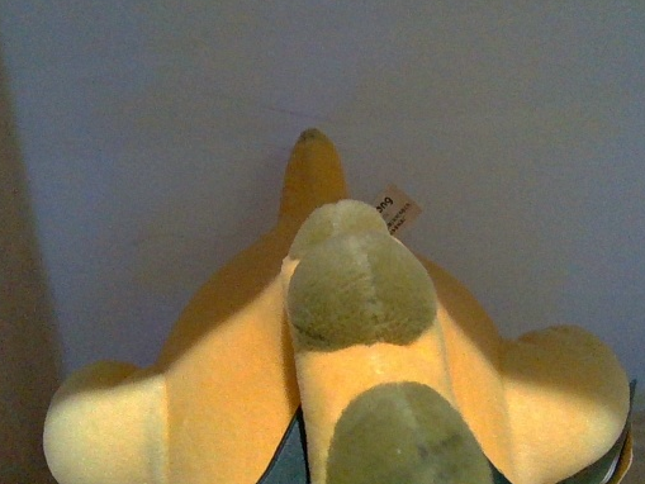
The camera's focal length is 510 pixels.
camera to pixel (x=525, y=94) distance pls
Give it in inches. 10.7
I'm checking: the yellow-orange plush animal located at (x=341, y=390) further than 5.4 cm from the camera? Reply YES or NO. YES.
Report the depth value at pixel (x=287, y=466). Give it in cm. 6.9
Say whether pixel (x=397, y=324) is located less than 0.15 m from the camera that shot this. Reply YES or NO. YES.
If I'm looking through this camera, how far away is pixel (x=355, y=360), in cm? 7.1
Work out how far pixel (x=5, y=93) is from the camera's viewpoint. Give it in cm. 27.9
